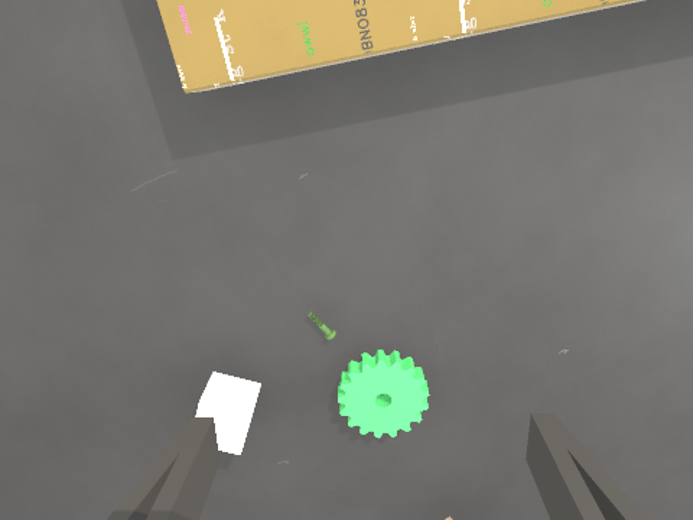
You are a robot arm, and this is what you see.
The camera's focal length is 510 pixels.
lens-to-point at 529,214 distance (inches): 9.2
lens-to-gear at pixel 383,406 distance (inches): 10.2
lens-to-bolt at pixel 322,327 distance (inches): 9.9
